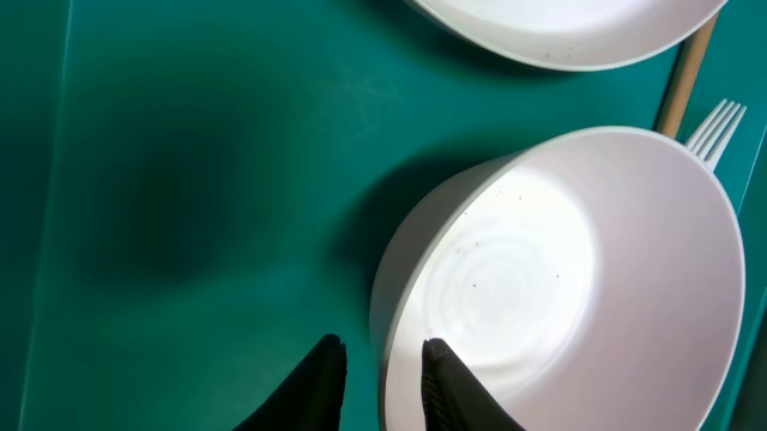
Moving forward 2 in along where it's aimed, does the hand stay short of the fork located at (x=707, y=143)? yes
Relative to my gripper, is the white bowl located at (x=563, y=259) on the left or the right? right
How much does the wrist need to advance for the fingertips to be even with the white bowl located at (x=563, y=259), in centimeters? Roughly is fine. about 6 cm
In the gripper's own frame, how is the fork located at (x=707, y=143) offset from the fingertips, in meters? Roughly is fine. right: 0.14 m; up: 0.03 m; forward: 0.09 m
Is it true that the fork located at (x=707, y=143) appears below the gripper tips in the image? no
